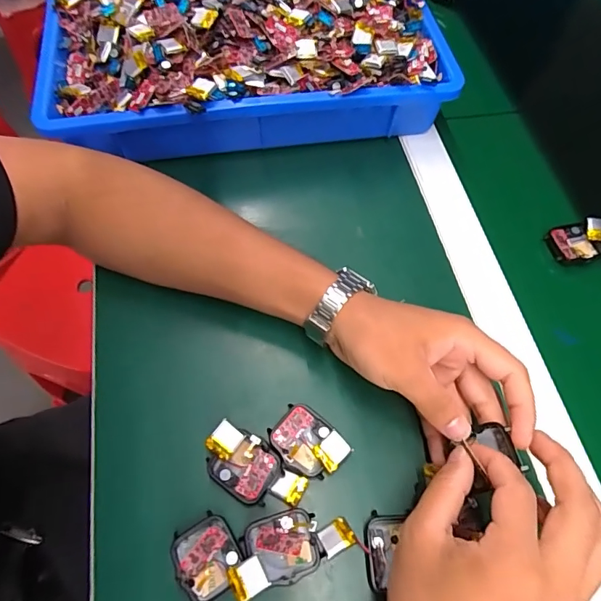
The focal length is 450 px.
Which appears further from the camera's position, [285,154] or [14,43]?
[14,43]

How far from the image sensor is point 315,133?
16.58 inches

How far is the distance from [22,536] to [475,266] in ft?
1.526

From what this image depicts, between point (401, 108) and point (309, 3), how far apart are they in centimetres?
13.0

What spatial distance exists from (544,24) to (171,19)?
148.5 cm

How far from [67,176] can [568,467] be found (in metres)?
0.362

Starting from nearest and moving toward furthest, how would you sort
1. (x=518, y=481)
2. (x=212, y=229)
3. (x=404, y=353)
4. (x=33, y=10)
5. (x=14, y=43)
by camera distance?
(x=518, y=481)
(x=404, y=353)
(x=212, y=229)
(x=33, y=10)
(x=14, y=43)

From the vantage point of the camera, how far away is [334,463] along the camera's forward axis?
0.971ft

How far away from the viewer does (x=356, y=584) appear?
11.12 inches

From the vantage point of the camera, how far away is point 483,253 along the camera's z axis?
17.88 inches

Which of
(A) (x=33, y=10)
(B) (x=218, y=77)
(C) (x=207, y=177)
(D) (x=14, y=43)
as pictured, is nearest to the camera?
(B) (x=218, y=77)

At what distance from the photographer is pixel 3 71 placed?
1488mm

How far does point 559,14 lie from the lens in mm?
1375

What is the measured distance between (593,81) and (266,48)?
167.0 cm

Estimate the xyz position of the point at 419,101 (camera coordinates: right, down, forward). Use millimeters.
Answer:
(106, -176, 399)

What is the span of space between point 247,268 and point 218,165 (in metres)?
0.171

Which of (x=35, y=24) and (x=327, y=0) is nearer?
(x=327, y=0)

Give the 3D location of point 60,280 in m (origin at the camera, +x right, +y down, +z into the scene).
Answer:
(-0.379, -0.032, 0.713)

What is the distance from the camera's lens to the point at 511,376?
267mm

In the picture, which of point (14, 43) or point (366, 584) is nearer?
point (366, 584)

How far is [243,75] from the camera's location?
0.392 meters

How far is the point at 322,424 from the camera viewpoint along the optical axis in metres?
0.316

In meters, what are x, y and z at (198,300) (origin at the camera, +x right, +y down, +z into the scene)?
(-0.080, 0.000, 0.355)
